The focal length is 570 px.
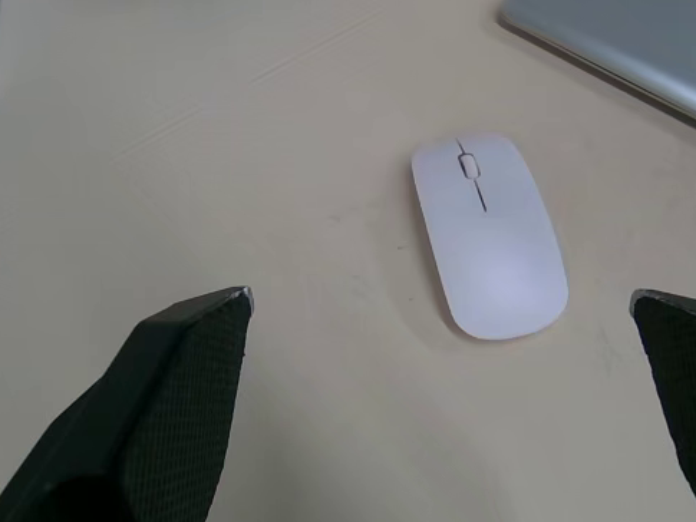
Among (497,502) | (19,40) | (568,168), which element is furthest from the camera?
(19,40)

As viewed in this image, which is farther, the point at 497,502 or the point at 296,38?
the point at 296,38

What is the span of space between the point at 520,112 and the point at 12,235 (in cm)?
28.1

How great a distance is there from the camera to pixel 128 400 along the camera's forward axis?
0.211 ft

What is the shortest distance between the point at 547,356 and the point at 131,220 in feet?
0.72

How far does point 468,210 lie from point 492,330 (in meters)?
0.06

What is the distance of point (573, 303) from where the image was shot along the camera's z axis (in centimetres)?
23.8

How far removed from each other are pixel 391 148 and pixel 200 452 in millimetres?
239

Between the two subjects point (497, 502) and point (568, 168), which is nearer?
point (497, 502)

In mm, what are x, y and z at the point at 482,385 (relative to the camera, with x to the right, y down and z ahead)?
(55, 50, 227)

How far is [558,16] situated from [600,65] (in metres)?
0.04

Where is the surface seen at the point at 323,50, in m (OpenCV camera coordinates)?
(-0.014, -0.127, 0.341)

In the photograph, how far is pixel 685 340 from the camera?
0.266 feet

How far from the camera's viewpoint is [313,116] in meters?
0.32

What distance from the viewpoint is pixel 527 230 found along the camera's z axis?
0.786 feet

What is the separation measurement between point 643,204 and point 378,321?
13.6 cm

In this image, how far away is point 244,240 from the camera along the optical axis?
0.28m

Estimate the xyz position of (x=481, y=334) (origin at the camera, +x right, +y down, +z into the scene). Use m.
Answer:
(0.055, 0.030, 0.231)

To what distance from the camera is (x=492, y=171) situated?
255 mm

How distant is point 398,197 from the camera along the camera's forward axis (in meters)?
0.28

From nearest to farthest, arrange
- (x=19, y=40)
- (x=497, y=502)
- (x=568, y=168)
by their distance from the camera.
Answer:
1. (x=497, y=502)
2. (x=568, y=168)
3. (x=19, y=40)

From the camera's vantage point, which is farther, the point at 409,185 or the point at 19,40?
the point at 19,40

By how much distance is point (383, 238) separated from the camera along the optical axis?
0.883 feet
